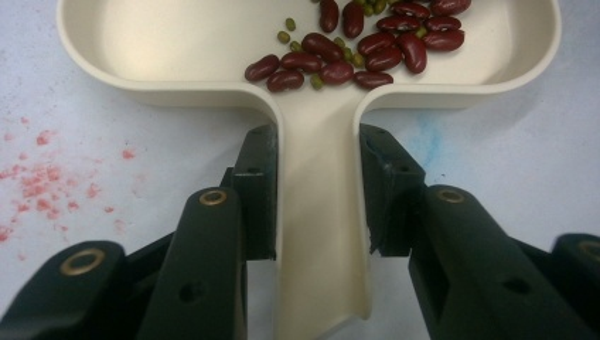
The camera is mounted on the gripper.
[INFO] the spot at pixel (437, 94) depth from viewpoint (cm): 9.5
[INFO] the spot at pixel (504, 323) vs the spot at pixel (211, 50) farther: spot at pixel (211, 50)
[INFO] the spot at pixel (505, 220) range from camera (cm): 11.5
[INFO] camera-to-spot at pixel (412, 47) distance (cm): 10.8
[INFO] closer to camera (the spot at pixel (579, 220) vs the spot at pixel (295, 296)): spot at pixel (295, 296)
